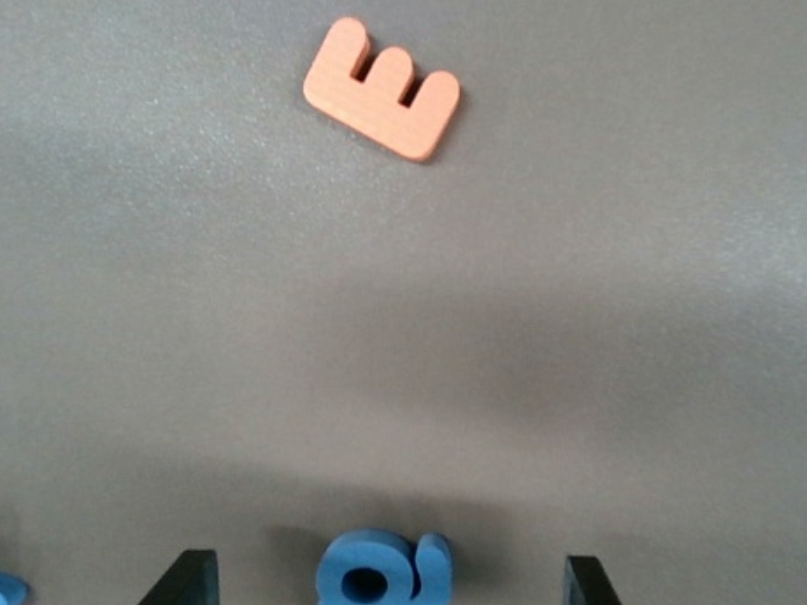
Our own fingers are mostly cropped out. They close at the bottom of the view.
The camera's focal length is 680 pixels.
> How far is the blue rounded letter at x=381, y=577 laterally from where the fingertips are? Answer in a sentence.
The side-to-side move that centers the gripper on the blue rounded letter at x=381, y=577 is 0.3 centimetres to the left.
> Along the line the hand is pointing, how far ahead of the fingertips does the blue rounded letter at x=381, y=577 lie? Answer in a sentence.
For the fingertips to be even with the blue rounded letter at x=381, y=577, the arm must advance 0.8 centimetres.
